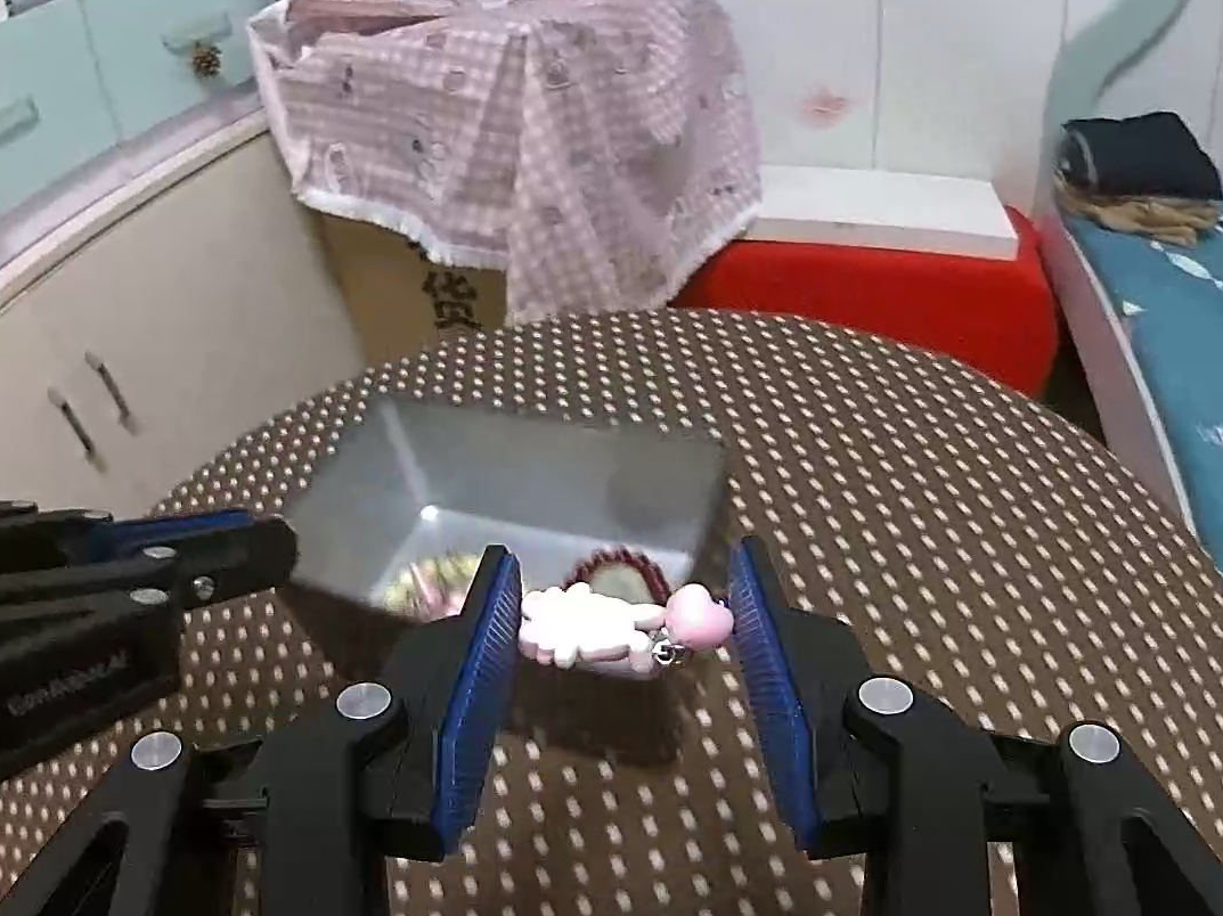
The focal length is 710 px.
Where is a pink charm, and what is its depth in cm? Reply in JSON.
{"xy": [696, 620], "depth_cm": 12.0}
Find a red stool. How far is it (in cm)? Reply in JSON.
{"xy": [981, 312], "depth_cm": 120.2}
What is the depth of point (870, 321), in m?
1.278
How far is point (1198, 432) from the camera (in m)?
0.661
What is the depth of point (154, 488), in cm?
81.1
